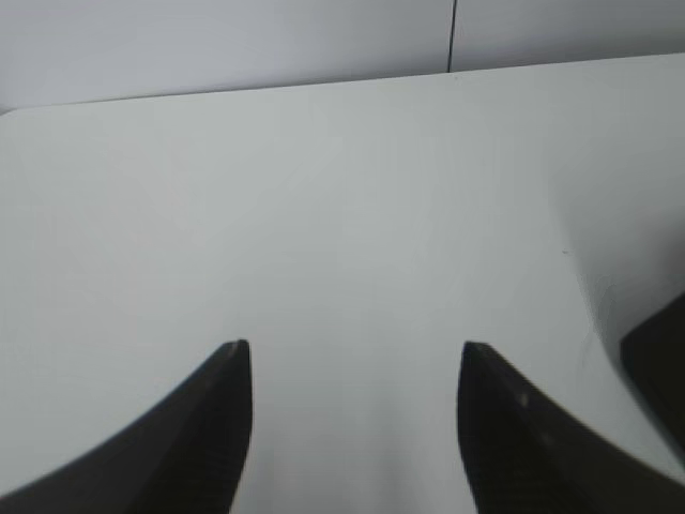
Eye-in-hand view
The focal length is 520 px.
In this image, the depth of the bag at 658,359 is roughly 9.7 in.
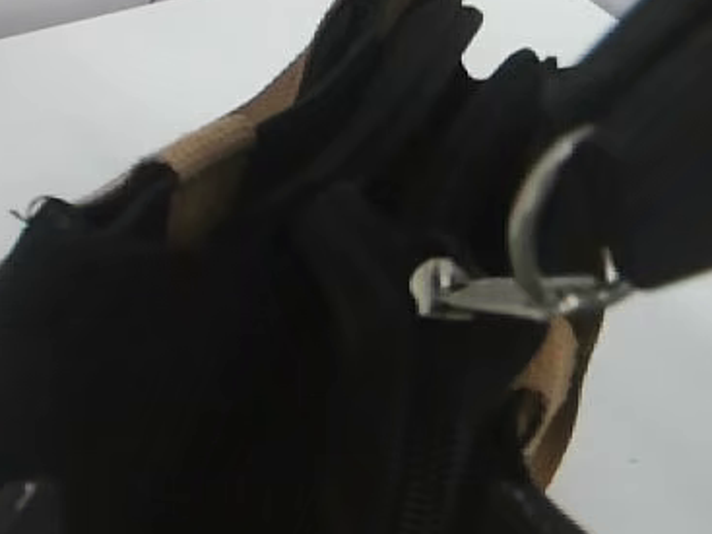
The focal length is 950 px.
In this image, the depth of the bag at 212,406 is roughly 7.2 in.
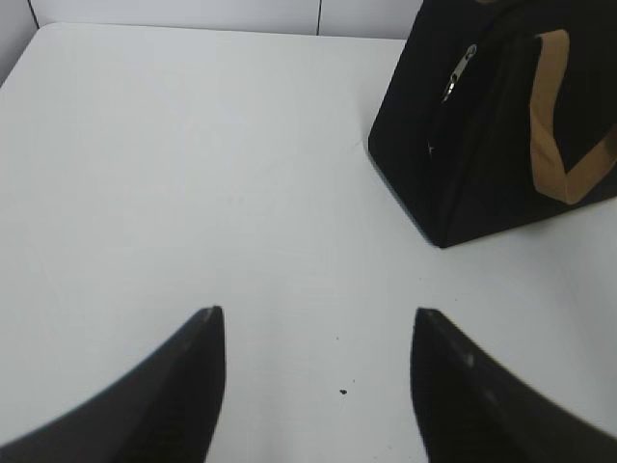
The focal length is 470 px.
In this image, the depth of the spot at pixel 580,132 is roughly 15.5 in.
